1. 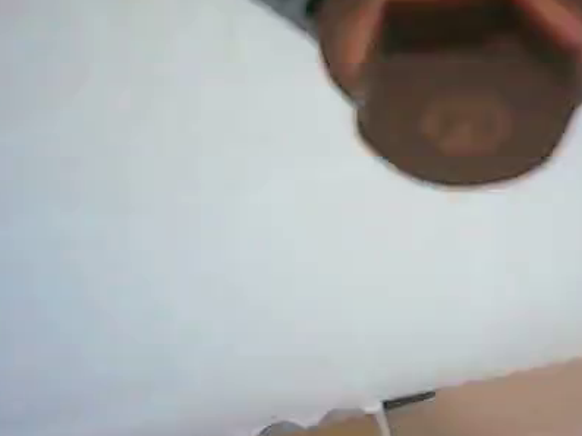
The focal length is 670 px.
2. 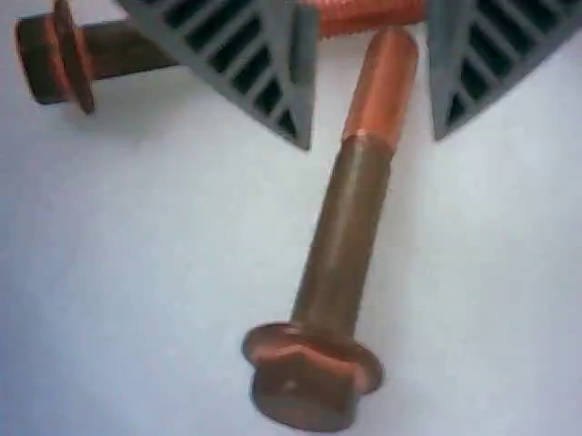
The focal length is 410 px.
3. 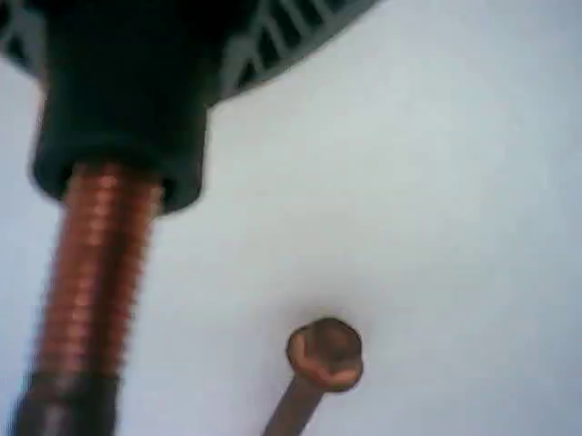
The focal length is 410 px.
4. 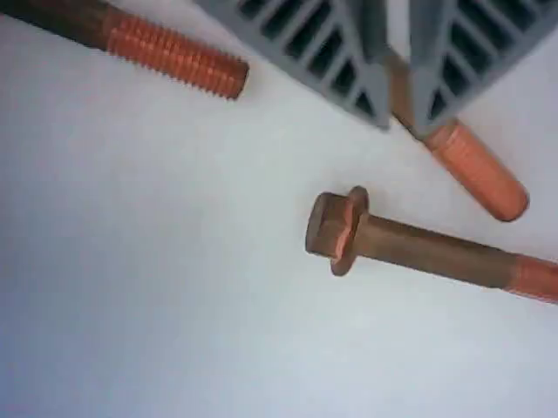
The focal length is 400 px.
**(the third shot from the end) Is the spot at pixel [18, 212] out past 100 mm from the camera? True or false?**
True

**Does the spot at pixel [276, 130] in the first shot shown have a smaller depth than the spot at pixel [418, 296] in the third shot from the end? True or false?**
False

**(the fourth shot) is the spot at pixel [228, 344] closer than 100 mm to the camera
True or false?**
False

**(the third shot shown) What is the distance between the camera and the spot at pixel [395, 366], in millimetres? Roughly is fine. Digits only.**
190

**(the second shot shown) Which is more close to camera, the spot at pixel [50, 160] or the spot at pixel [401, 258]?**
spot at pixel [50, 160]

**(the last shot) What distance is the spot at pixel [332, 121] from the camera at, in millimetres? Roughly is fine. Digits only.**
192

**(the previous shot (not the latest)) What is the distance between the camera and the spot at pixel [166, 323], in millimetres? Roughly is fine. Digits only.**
192

